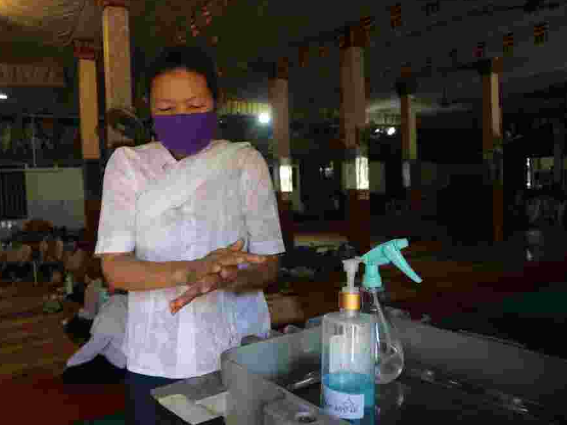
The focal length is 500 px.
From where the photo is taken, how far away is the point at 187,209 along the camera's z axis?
1.10 metres

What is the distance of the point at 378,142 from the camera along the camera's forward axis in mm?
19236

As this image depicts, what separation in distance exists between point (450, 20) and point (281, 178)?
13.7 ft

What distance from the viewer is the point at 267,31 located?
7599 mm

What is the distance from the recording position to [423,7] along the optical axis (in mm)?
7065

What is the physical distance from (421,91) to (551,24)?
494cm

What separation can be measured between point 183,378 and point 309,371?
29cm

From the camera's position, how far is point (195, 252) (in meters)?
1.11

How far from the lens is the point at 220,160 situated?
44.6 inches

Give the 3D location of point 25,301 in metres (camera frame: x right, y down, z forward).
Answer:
(-3.13, 1.08, 6.01)

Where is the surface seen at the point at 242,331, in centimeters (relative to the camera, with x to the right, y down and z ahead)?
(-10, 28, 118)

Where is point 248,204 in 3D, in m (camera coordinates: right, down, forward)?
(-0.08, -0.02, 1.17)

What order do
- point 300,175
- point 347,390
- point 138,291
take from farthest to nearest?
point 300,175 → point 138,291 → point 347,390

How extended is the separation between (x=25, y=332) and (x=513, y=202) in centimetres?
1305

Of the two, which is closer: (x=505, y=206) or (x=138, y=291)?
(x=138, y=291)

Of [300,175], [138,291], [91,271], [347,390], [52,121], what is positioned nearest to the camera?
[347,390]

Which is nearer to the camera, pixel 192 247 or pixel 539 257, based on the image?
pixel 192 247

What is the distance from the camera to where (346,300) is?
0.85 m

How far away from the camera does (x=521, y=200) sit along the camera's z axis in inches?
547

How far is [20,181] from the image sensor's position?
11940 mm

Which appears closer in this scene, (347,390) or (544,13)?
(347,390)

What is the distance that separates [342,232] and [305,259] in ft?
17.7

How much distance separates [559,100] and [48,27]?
45.3ft
